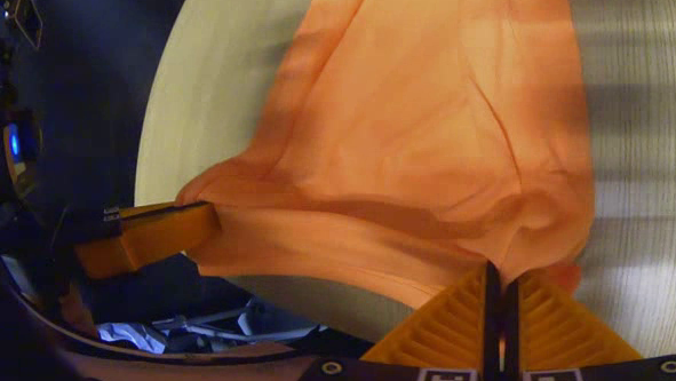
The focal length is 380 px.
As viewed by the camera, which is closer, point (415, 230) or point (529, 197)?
point (529, 197)

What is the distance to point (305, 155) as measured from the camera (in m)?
0.27

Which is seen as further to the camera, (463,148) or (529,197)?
(463,148)

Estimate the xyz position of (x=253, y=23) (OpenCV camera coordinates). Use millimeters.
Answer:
(-109, -192, 365)

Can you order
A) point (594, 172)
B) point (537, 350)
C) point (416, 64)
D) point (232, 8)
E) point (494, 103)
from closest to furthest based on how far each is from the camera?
1. point (537, 350)
2. point (594, 172)
3. point (494, 103)
4. point (416, 64)
5. point (232, 8)

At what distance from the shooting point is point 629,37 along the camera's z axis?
14.0cm

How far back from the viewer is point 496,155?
18.0 centimetres

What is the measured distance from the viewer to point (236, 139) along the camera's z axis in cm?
34.2

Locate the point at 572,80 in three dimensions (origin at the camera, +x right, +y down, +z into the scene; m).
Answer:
(0.125, -0.067, 0.161)

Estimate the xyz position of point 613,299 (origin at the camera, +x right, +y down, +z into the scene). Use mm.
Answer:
(131, 73, 146)

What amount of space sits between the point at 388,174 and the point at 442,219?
4.6cm

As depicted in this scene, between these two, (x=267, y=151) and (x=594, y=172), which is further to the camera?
(x=267, y=151)

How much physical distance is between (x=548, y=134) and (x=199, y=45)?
0.45 meters

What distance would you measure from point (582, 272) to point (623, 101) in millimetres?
109

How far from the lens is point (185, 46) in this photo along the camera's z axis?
0.48 metres

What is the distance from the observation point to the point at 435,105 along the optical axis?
208 mm

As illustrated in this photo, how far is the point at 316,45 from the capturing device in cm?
27.0

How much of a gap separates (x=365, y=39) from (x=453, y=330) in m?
0.22

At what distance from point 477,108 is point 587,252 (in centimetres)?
10.9

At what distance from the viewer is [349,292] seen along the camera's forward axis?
0.827ft

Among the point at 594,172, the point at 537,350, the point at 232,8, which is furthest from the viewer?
the point at 232,8

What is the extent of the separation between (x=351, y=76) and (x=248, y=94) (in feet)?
0.44

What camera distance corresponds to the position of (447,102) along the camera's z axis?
203mm
